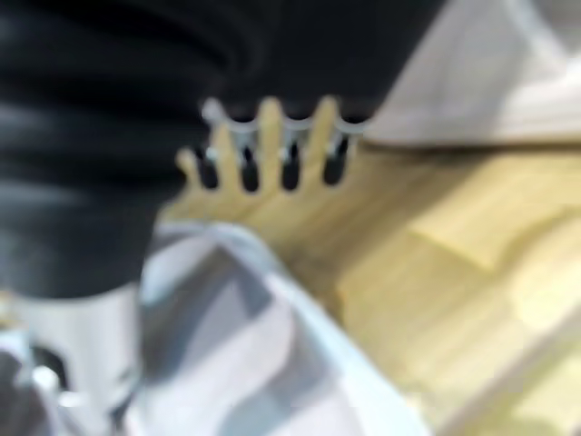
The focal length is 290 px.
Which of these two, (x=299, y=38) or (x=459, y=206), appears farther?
(x=459, y=206)

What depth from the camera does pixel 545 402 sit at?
138 millimetres

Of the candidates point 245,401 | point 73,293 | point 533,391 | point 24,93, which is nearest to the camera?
point 24,93

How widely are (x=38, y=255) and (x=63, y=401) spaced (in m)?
0.11

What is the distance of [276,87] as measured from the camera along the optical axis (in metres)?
0.08

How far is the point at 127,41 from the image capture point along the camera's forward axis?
5.0 centimetres

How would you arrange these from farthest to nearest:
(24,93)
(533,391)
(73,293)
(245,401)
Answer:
(245,401) → (533,391) → (73,293) → (24,93)

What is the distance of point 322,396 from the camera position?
16.0 centimetres

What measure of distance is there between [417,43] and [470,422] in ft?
0.57

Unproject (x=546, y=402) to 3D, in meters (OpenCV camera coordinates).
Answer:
(0.131, 0.083, 0.137)

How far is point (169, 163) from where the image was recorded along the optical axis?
0.240 feet

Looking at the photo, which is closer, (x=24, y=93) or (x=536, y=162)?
(x=24, y=93)

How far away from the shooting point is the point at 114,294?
0.377ft

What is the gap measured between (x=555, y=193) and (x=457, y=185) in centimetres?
5.5

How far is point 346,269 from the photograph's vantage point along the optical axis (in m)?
0.22

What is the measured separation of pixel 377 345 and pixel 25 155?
19.0 cm

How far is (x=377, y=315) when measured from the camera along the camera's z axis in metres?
0.19

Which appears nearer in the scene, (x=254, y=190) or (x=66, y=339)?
(x=66, y=339)

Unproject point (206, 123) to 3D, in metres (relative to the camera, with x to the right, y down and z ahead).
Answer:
(-0.018, -0.028, 0.074)

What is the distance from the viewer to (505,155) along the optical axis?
21.3 cm

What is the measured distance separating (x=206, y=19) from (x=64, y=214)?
5.3 cm

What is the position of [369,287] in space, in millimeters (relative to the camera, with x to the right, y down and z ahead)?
(66, 40, 204)

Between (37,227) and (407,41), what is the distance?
0.11 meters
